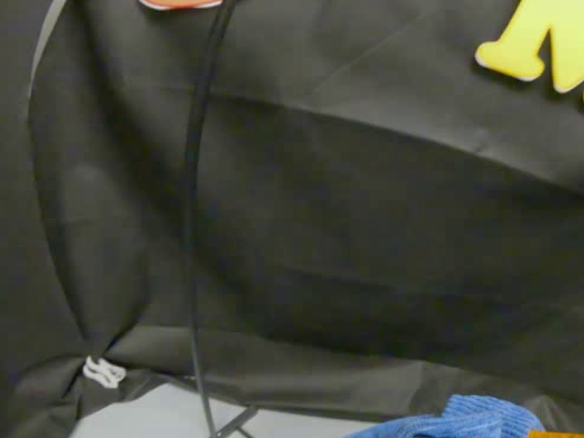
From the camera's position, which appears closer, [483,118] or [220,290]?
[483,118]

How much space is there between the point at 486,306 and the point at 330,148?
1.489ft

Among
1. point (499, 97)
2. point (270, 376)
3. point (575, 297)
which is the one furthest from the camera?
point (270, 376)

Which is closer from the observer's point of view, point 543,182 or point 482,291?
point 543,182

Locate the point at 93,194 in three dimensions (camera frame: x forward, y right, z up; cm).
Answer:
(70.2, -41.2, 7.8)

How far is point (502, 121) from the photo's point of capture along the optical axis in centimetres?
47.4

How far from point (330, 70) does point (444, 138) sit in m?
0.198

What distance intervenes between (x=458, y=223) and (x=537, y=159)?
17.4 centimetres

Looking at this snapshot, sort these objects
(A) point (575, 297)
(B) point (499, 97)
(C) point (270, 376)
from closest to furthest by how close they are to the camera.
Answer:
(B) point (499, 97)
(A) point (575, 297)
(C) point (270, 376)

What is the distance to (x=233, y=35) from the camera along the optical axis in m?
0.505

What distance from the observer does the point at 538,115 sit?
45.6cm

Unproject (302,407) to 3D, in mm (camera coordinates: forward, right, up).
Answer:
(882, 1, -551)

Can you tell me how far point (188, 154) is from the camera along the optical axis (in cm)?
42.3

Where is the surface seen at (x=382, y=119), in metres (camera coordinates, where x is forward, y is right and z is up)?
(0.516, 0.119, 0.165)

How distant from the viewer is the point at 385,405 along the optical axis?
0.815 m

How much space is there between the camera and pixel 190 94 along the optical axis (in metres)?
0.567

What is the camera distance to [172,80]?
0.559 meters

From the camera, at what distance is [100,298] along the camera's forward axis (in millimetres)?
806

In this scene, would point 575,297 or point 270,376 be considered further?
point 270,376

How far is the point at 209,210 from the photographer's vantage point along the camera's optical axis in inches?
25.81

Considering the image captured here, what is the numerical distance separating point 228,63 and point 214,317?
578 mm

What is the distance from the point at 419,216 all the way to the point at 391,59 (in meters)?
0.281

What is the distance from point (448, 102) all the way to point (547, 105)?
0.500 ft
